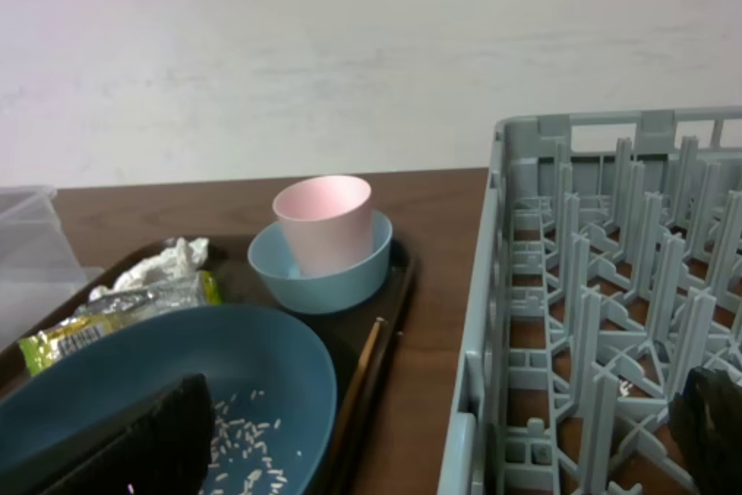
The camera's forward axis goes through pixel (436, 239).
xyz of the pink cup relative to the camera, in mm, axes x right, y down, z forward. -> [-78, 6, 355]
